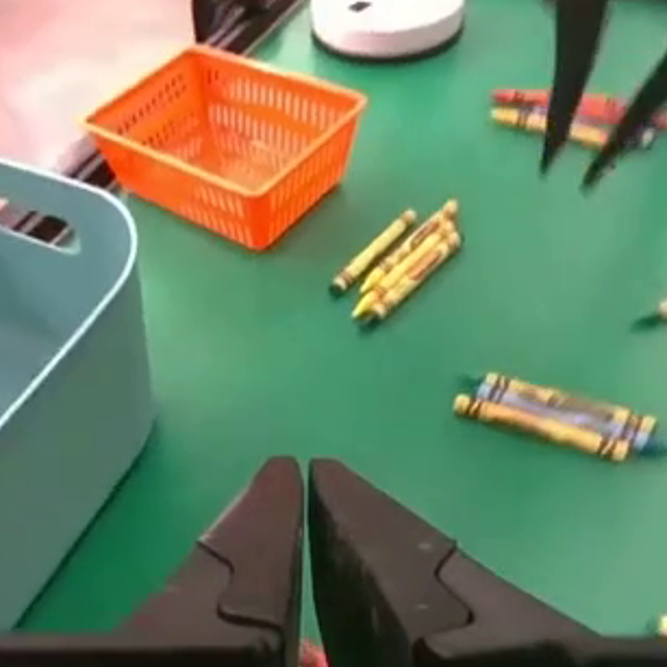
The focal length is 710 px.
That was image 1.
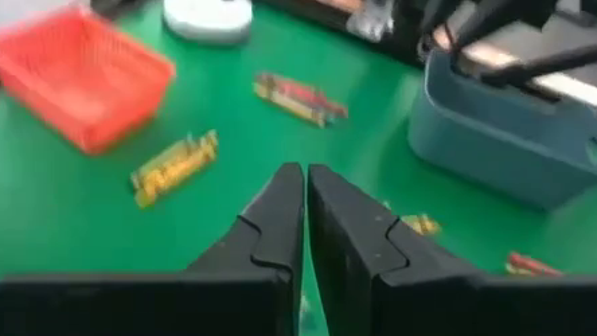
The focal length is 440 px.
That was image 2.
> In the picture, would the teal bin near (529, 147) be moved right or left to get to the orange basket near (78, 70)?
Left.
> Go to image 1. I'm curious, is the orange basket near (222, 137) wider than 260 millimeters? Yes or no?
No.
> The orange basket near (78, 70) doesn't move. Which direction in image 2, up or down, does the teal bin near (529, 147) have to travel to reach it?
Up.
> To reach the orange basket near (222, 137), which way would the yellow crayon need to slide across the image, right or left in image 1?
Left.
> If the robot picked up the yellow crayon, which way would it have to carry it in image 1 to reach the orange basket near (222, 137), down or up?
Up.
